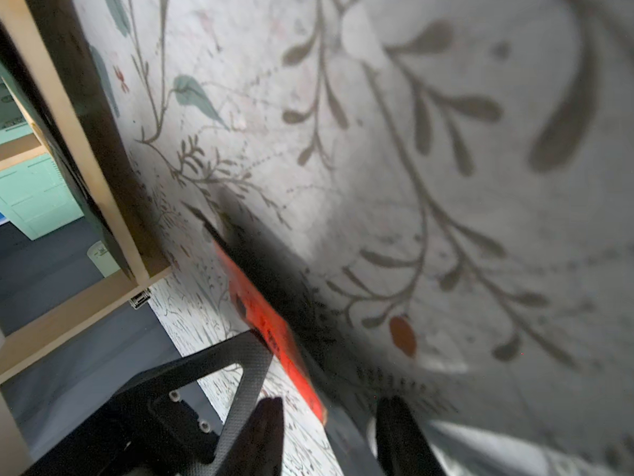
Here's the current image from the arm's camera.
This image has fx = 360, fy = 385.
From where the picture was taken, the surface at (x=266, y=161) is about 87 mm away.
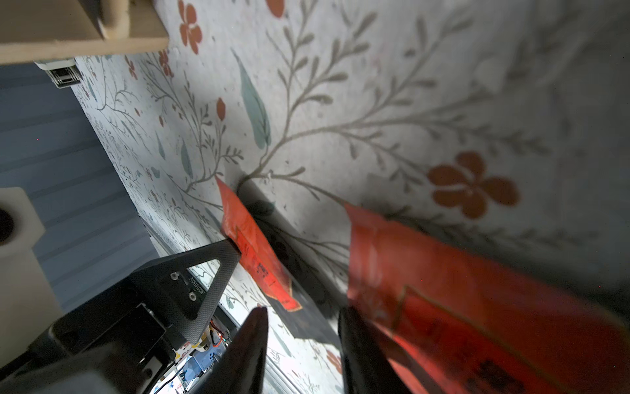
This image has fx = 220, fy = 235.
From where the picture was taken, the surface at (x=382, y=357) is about 65 mm away.
